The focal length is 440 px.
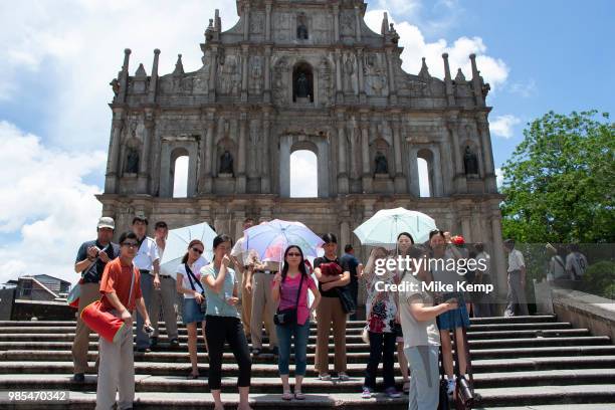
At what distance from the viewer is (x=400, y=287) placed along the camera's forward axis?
405 cm

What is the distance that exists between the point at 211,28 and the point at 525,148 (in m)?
20.2

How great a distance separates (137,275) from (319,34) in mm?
19608

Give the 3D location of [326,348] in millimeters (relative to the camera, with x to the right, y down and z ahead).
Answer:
(254, 1958, 6031)

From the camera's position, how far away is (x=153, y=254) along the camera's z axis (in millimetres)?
7078

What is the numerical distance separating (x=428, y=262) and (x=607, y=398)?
342cm

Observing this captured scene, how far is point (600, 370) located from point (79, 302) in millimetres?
7509

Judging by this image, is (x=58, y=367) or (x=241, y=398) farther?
(x=58, y=367)

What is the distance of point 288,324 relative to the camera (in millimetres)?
5184

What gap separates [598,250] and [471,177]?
1103 centimetres

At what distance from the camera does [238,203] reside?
59.6 feet

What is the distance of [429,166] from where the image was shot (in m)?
21.5

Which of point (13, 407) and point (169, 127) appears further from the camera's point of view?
point (169, 127)

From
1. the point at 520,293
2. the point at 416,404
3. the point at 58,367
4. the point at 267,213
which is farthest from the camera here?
the point at 267,213

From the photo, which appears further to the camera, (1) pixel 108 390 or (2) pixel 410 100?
(2) pixel 410 100

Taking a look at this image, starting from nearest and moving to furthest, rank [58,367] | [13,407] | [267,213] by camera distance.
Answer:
[13,407] → [58,367] → [267,213]

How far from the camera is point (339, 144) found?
19.5 metres

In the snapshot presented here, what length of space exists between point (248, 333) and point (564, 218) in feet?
74.2

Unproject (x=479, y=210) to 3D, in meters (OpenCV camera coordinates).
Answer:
(7.39, 0.24, 18.92)

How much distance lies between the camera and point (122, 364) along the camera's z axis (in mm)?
4430

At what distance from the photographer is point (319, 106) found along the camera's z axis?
2072 cm

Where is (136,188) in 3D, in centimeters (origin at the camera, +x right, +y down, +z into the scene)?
(-730, -71, 1880)

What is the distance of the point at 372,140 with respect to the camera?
20.0 metres
